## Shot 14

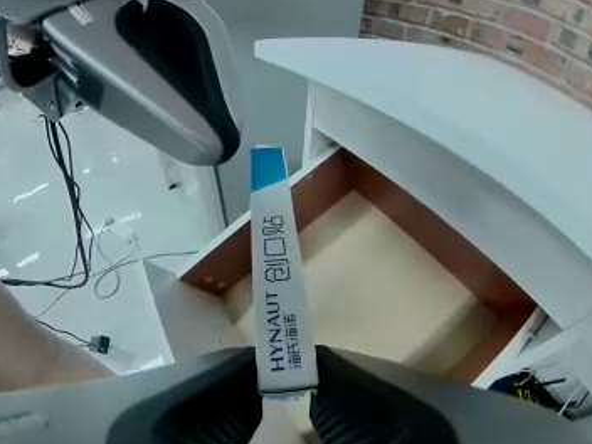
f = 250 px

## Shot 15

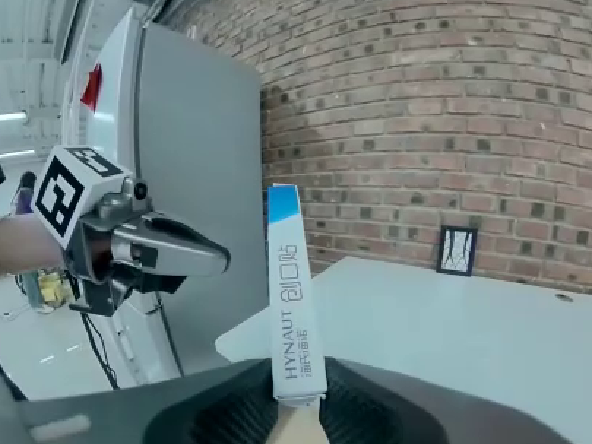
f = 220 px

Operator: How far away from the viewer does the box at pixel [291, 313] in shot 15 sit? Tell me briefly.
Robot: 11.1 centimetres, roughly.
